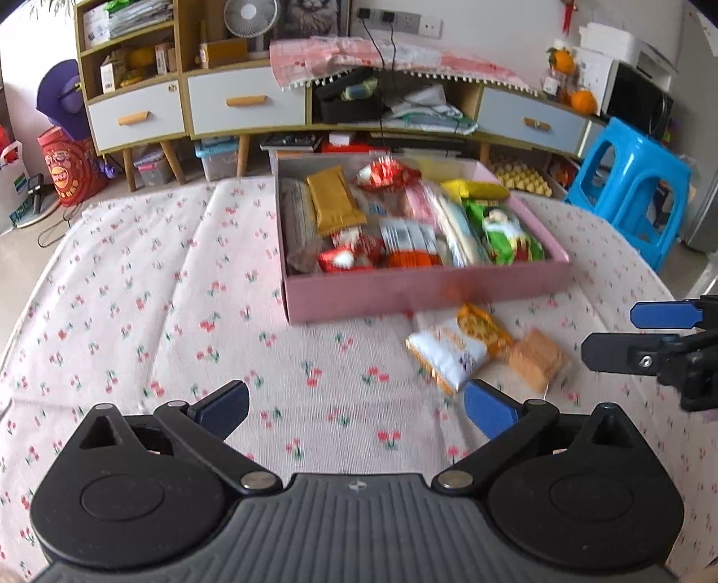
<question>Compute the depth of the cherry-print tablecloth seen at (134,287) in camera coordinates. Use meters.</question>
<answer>0.254 m</answer>
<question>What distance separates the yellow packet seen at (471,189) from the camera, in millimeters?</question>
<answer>315 mm</answer>
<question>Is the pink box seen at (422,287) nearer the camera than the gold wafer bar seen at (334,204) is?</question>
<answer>yes</answer>
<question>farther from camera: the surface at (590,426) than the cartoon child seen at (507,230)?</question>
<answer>no</answer>
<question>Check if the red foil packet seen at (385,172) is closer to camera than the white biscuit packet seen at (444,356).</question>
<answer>no</answer>
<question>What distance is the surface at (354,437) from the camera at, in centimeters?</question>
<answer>18.6 cm</answer>
